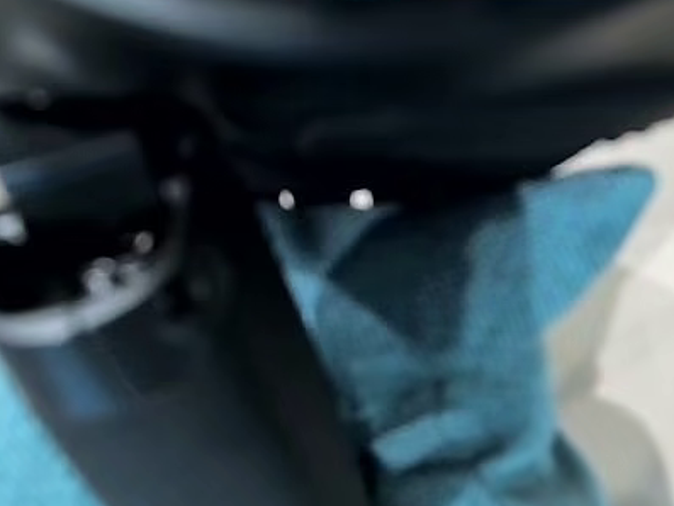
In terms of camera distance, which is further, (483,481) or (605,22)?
(483,481)

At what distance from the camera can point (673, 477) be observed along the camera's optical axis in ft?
0.53

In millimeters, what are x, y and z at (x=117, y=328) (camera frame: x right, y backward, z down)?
(-23, -57, 8)

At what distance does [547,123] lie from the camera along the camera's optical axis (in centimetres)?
6.0

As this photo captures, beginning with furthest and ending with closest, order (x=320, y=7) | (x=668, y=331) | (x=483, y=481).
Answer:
(x=668, y=331)
(x=483, y=481)
(x=320, y=7)

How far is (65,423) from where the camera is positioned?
60 mm

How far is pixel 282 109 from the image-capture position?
61 millimetres

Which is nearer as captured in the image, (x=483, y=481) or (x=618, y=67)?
(x=618, y=67)

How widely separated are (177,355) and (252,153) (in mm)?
28

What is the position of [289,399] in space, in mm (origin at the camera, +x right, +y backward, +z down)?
(-7, -71, 20)

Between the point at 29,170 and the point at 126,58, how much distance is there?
0.02 meters

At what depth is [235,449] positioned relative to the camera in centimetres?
6.6

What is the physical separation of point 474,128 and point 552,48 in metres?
0.01

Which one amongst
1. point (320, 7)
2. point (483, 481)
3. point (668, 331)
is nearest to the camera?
point (320, 7)

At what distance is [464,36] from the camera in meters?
0.05

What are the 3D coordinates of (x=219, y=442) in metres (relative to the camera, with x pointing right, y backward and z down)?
(-0.015, -0.065, 0.024)

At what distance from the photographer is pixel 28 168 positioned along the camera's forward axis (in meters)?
0.06

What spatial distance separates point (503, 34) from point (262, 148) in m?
0.03

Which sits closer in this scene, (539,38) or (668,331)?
(539,38)

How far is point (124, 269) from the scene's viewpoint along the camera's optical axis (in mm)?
59

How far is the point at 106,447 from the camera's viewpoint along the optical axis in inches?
2.43

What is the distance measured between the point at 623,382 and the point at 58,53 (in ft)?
0.63
